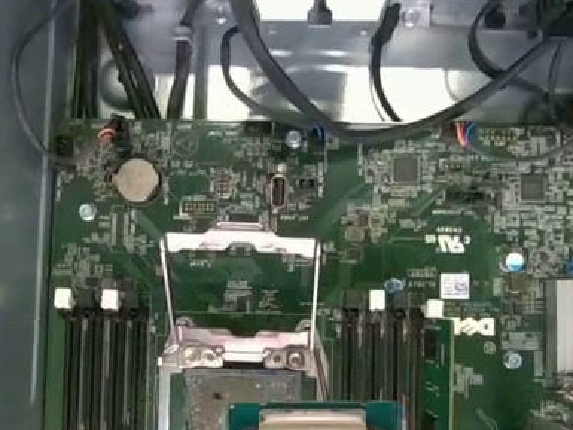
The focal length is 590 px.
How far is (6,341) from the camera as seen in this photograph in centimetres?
23.2

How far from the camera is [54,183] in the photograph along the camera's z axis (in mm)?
275

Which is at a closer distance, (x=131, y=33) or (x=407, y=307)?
(x=407, y=307)

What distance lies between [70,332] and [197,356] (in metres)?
0.059

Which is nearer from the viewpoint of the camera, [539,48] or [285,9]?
[285,9]

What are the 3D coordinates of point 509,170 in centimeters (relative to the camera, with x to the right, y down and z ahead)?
(10.2, -2.0, 27.4)

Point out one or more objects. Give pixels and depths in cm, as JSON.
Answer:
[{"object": "cpu cover", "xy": [241, 339], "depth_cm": 25.6}]

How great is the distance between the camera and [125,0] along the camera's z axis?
29.5cm

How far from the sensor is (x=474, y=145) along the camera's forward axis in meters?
0.275

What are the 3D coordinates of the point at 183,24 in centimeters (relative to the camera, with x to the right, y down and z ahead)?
(-5.0, -9.3, 29.6)

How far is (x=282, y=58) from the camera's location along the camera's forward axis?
0.296m

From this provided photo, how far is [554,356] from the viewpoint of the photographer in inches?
10.05

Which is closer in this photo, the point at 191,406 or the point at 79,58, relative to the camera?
the point at 191,406

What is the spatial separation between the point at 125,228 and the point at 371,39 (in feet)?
0.486

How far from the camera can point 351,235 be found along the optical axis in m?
0.268

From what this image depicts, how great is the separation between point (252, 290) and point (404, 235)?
73 millimetres

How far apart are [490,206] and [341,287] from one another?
7.8 centimetres

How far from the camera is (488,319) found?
26.4 centimetres
